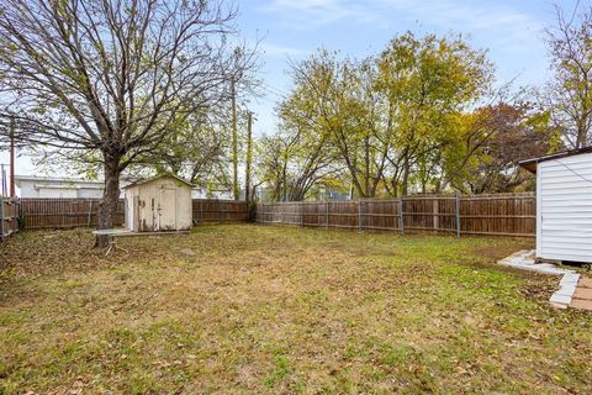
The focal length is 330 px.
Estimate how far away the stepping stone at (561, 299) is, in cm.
409.6
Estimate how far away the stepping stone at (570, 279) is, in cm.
498.0
